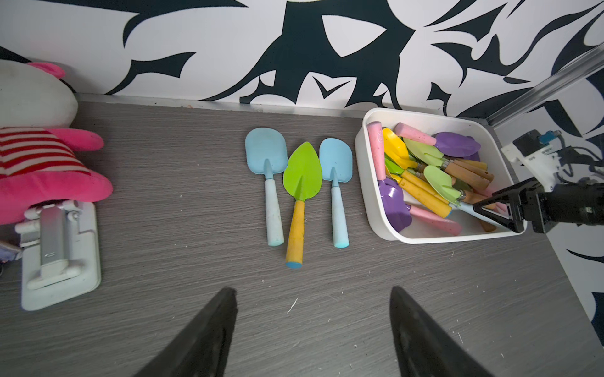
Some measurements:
Gripper needs to go left or right to reach the blue shovel seen at 265,142? Answer: My answer: left.
Are your fingers closer to the storage box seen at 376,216 or the yellow handle seen at 296,229? Answer: the yellow handle
how far do I still have to push forward to be even with the blue shovel seen at 265,142 Answer: Looks like 31.4 cm.
